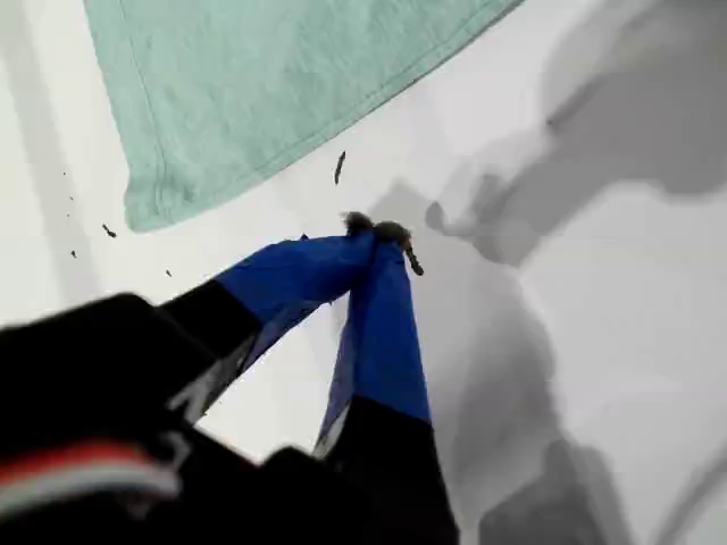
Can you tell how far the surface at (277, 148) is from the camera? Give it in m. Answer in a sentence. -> From the lens, the surface at (277, 148) is about 0.213 m away.
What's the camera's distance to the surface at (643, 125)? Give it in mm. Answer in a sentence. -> Seen from the camera, the surface at (643, 125) lies at a depth of 149 mm.
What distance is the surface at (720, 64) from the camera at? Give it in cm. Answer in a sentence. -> Measured from the camera, the surface at (720, 64) is 13.7 cm away.
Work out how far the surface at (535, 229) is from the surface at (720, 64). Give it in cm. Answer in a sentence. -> The real-world distance between the surface at (535, 229) and the surface at (720, 64) is approximately 6.1 cm.
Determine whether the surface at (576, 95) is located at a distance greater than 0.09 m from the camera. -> Yes.
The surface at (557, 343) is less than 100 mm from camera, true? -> No.
